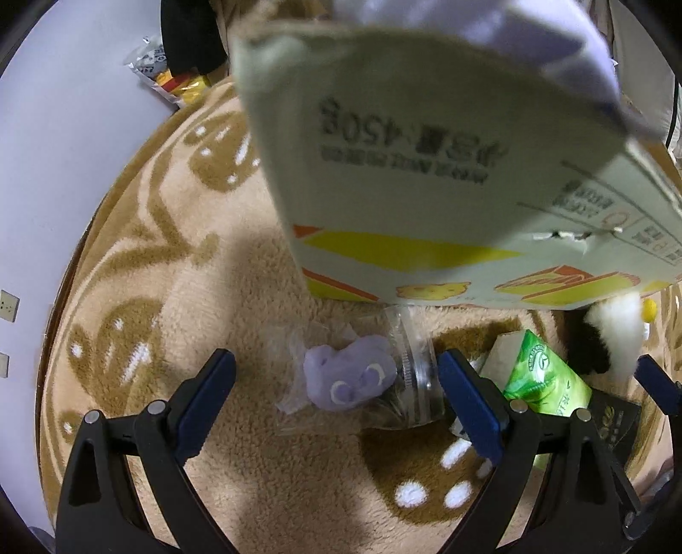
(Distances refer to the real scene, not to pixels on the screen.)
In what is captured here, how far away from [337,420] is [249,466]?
2.04 inches

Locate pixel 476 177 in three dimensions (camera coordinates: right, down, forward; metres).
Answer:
(0.021, -0.015, 0.034)

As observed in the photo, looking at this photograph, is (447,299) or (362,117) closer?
(362,117)

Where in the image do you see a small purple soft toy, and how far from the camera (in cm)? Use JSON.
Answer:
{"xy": [348, 378], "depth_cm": 10.2}

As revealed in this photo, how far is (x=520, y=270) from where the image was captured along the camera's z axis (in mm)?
68

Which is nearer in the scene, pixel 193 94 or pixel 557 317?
pixel 557 317

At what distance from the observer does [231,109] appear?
201 mm

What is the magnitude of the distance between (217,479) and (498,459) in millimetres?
127

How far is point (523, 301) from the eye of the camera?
0.10 meters

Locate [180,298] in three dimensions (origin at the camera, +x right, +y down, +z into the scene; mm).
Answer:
(-88, 12, 129)

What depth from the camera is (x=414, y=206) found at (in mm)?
45

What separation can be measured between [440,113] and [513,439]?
0.266 feet

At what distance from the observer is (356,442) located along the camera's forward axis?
0.10 metres

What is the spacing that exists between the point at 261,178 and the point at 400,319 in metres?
0.12

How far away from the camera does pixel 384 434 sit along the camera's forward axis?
106 millimetres

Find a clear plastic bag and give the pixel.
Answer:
[405, 383]

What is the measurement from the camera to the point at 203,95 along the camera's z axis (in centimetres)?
24.1

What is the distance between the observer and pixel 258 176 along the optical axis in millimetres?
161

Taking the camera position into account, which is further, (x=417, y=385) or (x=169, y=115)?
(x=169, y=115)

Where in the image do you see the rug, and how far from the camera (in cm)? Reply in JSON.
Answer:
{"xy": [179, 298], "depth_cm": 12.9}
